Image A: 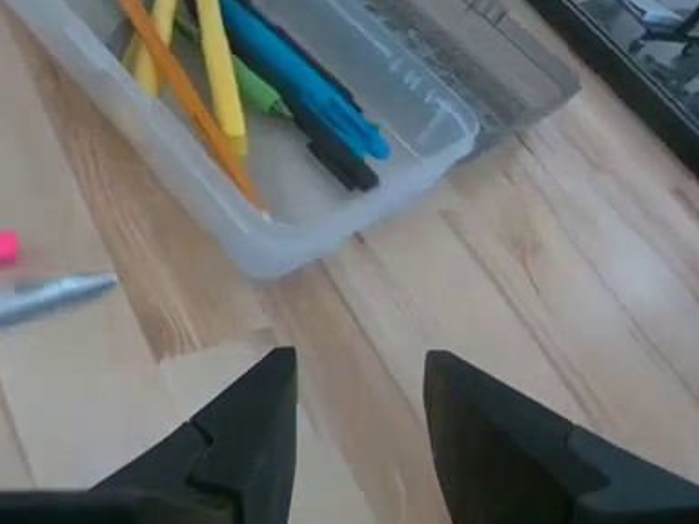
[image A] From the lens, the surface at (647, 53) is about 2915 millimetres away.
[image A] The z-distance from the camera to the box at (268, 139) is 266 millimetres.
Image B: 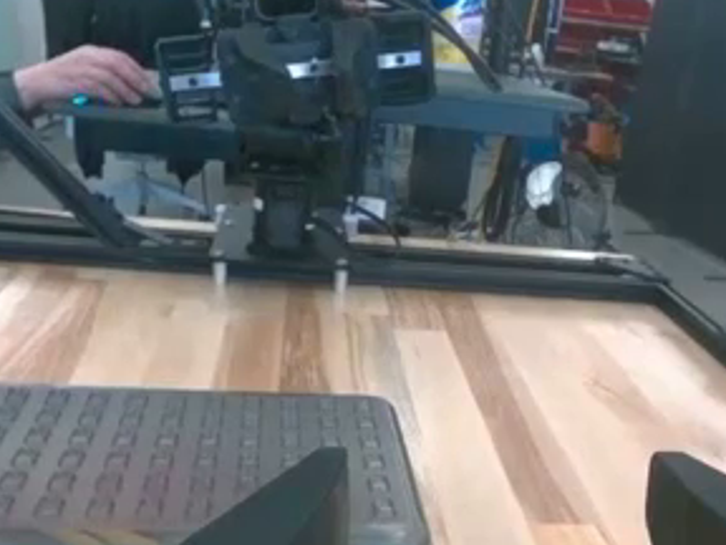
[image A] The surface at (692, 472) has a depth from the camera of 260 millimetres.
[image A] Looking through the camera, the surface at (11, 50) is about 237 millimetres away.
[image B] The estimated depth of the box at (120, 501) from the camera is 302 millimetres.
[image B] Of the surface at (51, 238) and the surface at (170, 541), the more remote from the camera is the surface at (51, 238).
